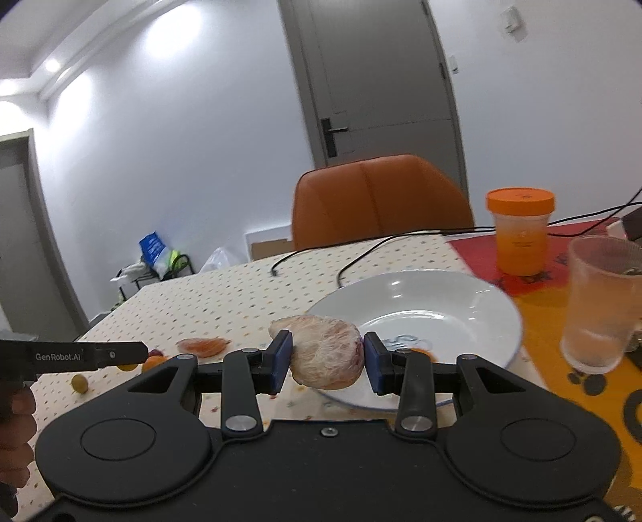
Tell me the distance from the camera to the white plate at column 421, row 297.
Answer: 0.330 m
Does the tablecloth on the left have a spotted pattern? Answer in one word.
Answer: Yes
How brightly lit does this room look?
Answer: The room is brightly lit, with glare from the lights on the white wall.
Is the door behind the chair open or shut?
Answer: The door behind the chair is shut.
